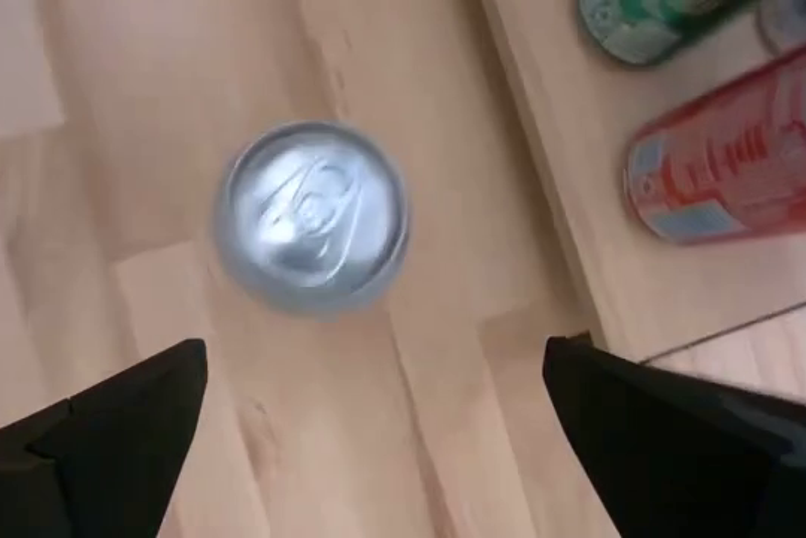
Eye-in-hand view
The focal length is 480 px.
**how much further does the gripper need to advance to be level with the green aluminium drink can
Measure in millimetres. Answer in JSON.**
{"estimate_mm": 129}

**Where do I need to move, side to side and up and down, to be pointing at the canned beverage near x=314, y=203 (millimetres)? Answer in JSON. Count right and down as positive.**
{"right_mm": -17, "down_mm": -25}

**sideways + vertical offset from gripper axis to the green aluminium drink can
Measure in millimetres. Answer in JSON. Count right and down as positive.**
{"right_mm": 118, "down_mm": -81}

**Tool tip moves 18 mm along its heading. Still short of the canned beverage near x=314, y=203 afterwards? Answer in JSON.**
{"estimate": true}

